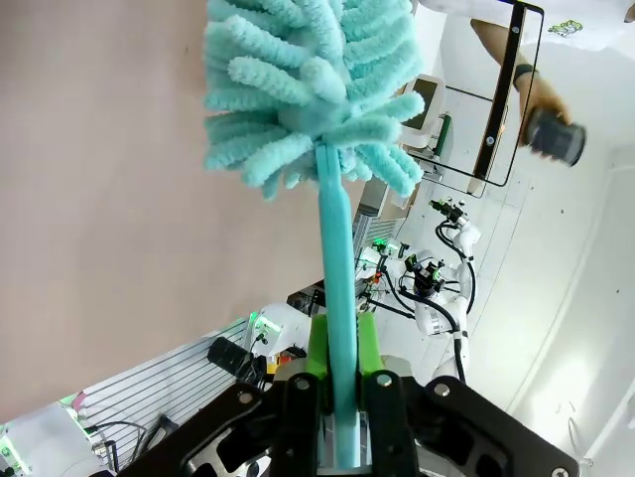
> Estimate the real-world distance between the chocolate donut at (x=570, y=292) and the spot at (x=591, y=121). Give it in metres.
I can't spot any chocolate donut.
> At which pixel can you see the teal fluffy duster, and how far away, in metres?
(x=307, y=88), 0.108 m
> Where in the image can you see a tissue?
This image doesn't seem to have a tissue in it.
